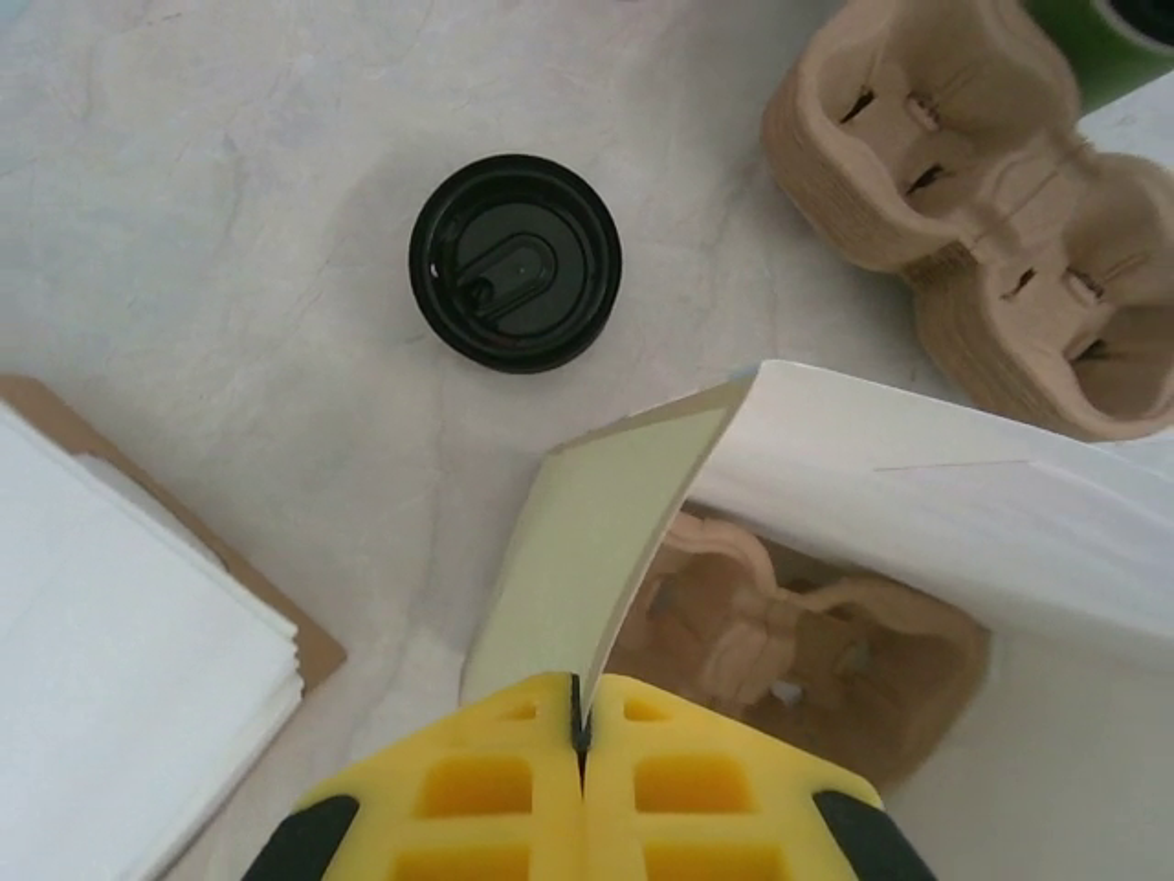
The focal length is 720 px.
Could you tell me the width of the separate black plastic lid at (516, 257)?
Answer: Around 3.5 inches.
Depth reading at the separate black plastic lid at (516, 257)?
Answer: Around 12.6 inches.
